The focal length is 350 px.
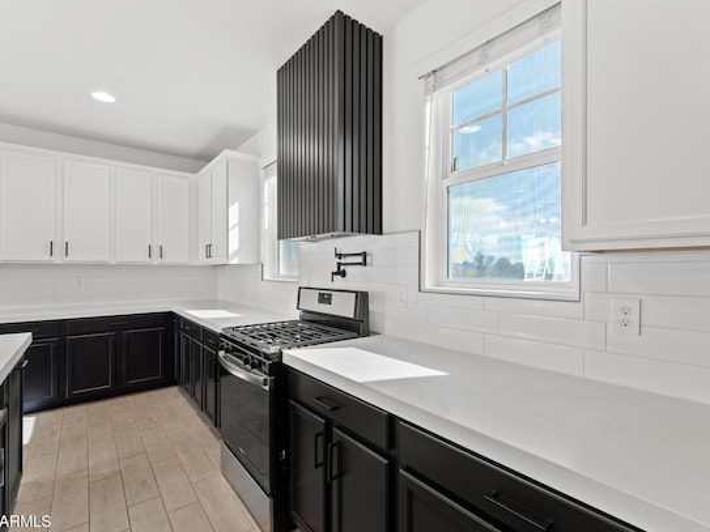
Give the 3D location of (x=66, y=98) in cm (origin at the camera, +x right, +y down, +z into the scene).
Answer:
(-238, -138, 310)

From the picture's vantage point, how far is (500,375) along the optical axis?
1292mm

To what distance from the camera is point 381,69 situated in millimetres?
2173

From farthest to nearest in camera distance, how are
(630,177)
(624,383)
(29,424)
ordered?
(29,424) → (624,383) → (630,177)

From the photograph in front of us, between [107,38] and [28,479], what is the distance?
9.13ft

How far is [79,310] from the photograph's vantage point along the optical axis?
3739 mm

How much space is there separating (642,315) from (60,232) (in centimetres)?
462

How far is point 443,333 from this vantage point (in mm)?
1768

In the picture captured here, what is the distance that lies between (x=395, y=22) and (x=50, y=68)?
2.44 m

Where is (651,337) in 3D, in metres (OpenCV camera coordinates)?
(0.97, 0.24, 1.10)

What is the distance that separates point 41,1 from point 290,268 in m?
2.28

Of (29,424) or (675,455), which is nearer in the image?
(675,455)

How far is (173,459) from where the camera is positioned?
2529 millimetres

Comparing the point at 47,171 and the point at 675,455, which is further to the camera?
the point at 47,171

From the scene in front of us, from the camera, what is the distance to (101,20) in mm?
2127

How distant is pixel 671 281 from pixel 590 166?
463mm

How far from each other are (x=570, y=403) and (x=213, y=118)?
144 inches

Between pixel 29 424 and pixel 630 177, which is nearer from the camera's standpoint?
pixel 630 177

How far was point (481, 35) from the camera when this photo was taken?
1.59 meters

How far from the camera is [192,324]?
10.7ft

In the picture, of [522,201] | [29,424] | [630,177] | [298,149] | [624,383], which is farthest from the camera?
[29,424]

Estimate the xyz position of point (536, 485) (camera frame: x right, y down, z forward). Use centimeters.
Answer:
(41, 49, 76)

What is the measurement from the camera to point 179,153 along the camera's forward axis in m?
4.53
